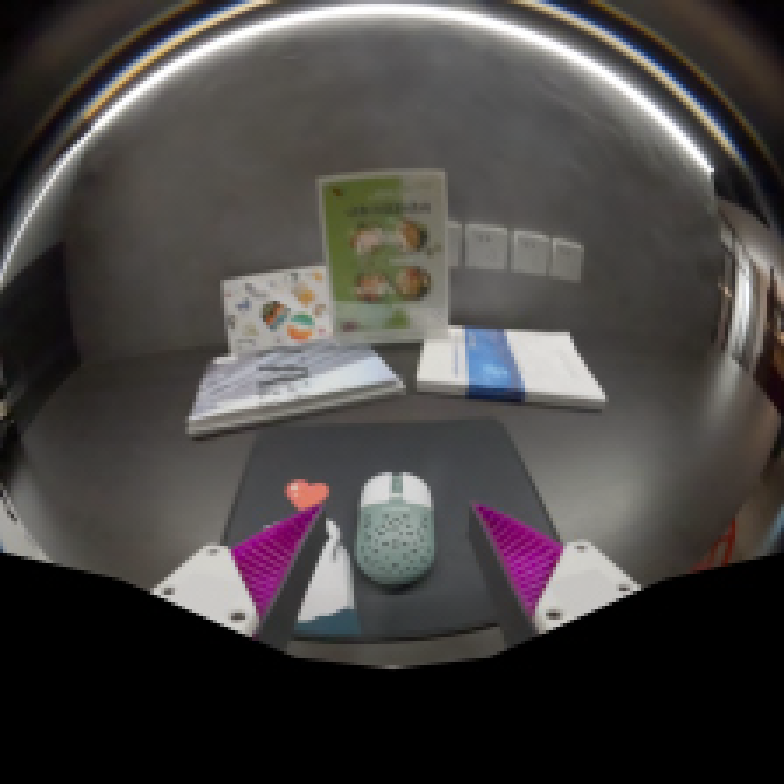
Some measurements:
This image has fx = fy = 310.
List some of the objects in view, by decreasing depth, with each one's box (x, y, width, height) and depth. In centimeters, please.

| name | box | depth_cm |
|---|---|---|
| white wall socket | [550, 238, 34, 46] | 55.4 |
| white wall socket | [511, 231, 42, 45] | 55.2 |
| white card with stickers | [224, 266, 108, 91] | 54.5 |
| white wall socket | [466, 224, 42, 46] | 54.4 |
| white book with blue band | [416, 326, 190, 84] | 45.9 |
| gray magazine | [189, 343, 217, 91] | 40.4 |
| black mouse pad | [224, 420, 332, 220] | 30.9 |
| green and white computer mouse | [354, 472, 80, 116] | 19.2 |

